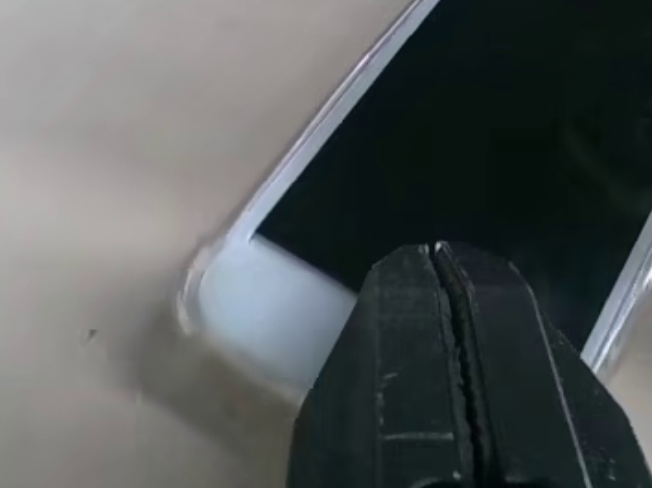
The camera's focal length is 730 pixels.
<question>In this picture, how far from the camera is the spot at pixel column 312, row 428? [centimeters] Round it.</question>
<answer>6 centimeters.</answer>
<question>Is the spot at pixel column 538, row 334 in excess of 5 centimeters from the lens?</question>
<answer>Yes.</answer>
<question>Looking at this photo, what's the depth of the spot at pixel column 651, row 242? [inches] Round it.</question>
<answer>4 inches.</answer>
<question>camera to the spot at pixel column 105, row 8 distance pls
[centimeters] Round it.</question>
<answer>13 centimeters.</answer>
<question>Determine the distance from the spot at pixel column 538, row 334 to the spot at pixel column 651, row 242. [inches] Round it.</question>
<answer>2 inches.</answer>
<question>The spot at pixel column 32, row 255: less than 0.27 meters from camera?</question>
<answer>Yes.</answer>
